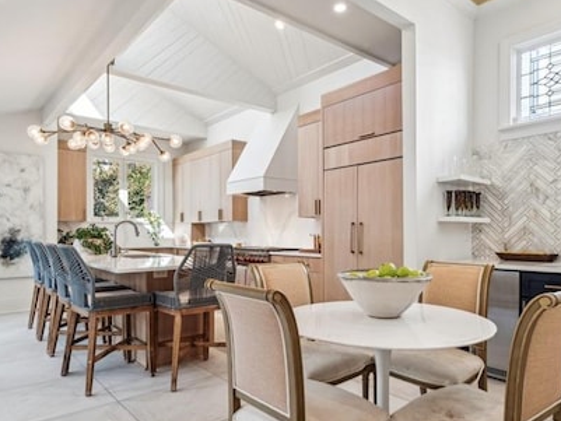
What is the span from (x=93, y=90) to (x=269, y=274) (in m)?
5.88

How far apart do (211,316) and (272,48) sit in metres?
3.51

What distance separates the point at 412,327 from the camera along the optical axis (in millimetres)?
1517

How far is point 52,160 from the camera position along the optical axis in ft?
20.9

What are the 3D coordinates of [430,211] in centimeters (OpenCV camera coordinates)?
(119, 2, 315)

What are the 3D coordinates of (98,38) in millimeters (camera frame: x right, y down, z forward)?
(-1576, -1491, 3829)

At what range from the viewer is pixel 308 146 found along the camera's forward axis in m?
4.85

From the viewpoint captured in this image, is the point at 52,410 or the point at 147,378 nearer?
the point at 52,410

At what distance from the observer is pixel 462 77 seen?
11.8 feet

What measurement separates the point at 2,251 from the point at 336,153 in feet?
16.0

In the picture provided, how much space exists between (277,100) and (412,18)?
3.24 m

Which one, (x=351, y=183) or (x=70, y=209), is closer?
(x=351, y=183)

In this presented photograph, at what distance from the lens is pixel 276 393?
1301mm

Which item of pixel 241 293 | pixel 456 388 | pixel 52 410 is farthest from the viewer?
pixel 52 410

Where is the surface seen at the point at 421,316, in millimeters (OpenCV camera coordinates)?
(626, 471, 1728)

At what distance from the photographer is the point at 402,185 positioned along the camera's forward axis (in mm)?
3304

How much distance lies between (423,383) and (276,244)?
439 centimetres

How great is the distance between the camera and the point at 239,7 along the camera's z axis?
16.3ft

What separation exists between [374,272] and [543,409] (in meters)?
0.78

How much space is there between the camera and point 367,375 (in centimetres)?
207

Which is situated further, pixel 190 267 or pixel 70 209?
pixel 70 209

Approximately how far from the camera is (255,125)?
6880 mm

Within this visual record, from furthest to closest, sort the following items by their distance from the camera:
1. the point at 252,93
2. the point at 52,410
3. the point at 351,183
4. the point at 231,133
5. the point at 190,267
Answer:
the point at 231,133
the point at 252,93
the point at 351,183
the point at 190,267
the point at 52,410
